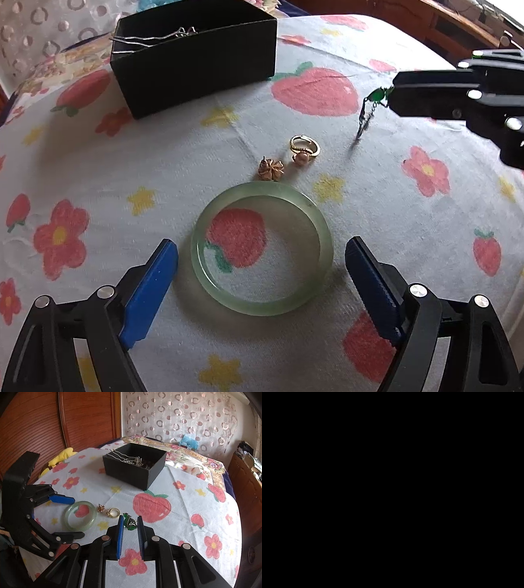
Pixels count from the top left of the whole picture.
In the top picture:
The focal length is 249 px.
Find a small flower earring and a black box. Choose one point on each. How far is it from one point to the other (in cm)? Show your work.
Small flower earring: pixel (271, 169), depth ≈ 14.7 cm
Black box: pixel (194, 50), depth ≈ 15.7 cm
Difference across the image ≈ 10.1 cm
Depth difference = 15.7 - 14.7 = 1.0 cm
Total distance = √(difference across the image² + depth difference²) = √(10.1² + 1.0²) = 10.1 cm
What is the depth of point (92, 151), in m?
0.16
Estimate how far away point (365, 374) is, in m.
0.08
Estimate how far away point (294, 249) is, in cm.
12.3
